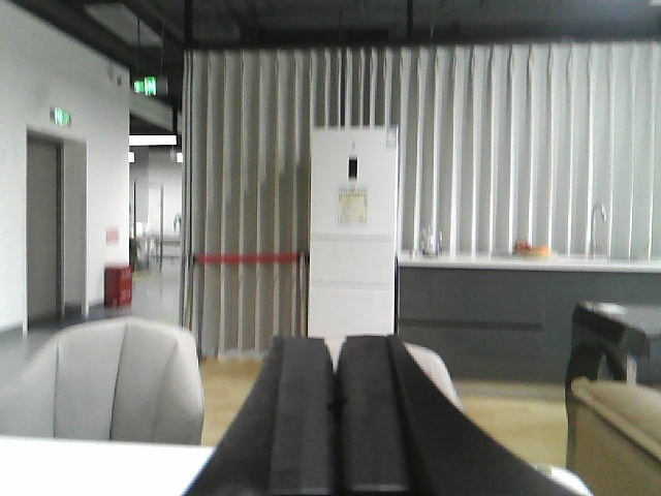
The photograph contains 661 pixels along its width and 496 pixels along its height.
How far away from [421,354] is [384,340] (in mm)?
1075

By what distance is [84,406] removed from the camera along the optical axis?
1243 mm

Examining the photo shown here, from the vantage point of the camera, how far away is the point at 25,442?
3.236 feet

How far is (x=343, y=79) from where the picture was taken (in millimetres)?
3946

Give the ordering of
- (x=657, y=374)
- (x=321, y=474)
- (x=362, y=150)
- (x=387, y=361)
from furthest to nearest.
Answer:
1. (x=362, y=150)
2. (x=657, y=374)
3. (x=387, y=361)
4. (x=321, y=474)

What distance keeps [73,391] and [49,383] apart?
0.06 meters

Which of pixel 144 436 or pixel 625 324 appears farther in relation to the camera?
pixel 625 324

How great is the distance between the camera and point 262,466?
0.249ft

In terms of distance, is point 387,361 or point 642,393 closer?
point 387,361

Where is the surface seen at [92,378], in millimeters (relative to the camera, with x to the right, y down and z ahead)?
(-577, 351, 1261)

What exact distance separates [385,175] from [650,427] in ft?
6.99

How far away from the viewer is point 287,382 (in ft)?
0.32

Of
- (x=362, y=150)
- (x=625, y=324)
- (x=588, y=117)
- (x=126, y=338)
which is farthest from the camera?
(x=588, y=117)

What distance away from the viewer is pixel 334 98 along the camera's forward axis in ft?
12.97

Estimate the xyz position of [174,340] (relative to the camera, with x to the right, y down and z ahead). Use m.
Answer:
(-0.385, 0.263, 1.284)

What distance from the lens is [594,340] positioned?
6.589 ft

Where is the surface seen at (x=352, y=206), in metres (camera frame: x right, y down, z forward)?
(0.164, -0.191, 3.253)

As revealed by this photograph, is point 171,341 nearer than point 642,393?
Yes

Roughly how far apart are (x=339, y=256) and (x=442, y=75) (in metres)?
1.62

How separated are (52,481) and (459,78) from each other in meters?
3.62

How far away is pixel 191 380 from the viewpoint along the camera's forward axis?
119.8 centimetres

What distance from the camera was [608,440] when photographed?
1.46m

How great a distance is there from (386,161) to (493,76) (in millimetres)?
1202
